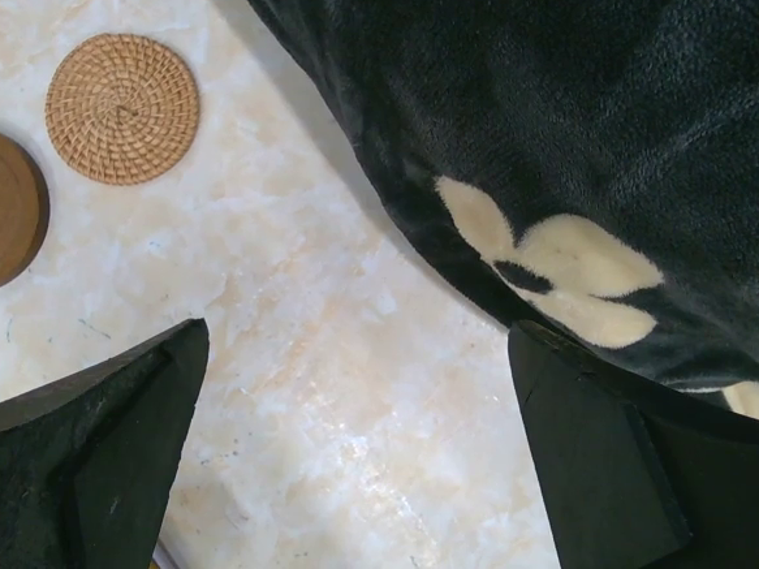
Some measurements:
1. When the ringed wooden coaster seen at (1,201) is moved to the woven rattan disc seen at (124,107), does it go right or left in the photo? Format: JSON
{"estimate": "right"}
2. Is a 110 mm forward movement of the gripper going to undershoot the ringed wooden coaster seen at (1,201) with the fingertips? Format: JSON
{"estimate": true}
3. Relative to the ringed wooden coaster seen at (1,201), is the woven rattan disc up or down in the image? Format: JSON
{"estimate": "up"}
